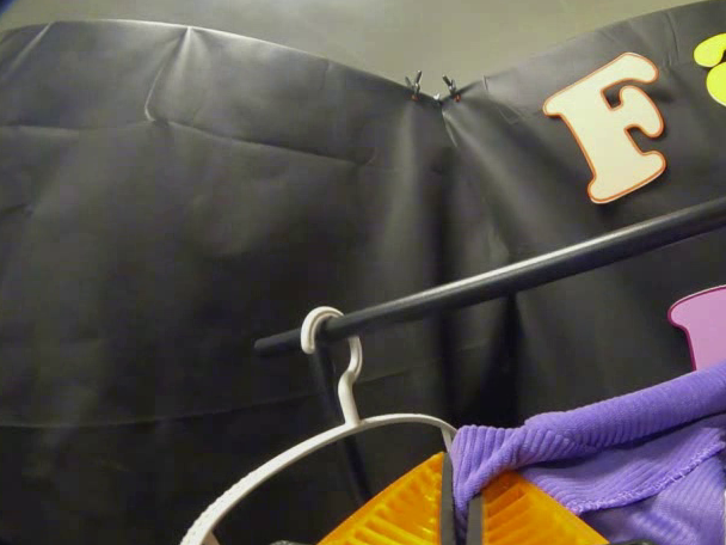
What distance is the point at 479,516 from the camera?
0.281 feet

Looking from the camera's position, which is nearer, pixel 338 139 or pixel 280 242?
pixel 280 242

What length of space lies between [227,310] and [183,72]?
0.42m

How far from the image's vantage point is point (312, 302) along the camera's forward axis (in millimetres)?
454

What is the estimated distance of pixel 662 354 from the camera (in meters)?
0.46

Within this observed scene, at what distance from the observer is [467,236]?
69.8 centimetres

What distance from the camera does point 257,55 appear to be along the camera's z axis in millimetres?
574

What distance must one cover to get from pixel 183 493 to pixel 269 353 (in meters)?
0.19

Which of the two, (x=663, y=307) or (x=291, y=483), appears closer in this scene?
(x=291, y=483)

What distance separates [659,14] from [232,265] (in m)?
0.99

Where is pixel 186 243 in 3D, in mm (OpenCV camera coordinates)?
(-197, -35, 390)

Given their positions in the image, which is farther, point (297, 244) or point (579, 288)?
point (579, 288)

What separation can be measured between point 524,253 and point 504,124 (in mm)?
345

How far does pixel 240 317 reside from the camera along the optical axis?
393 mm

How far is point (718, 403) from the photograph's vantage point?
0.328 ft

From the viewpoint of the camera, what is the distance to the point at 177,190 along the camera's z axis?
16.04 inches

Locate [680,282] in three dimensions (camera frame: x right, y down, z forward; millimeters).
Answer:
(498, 19, 453)
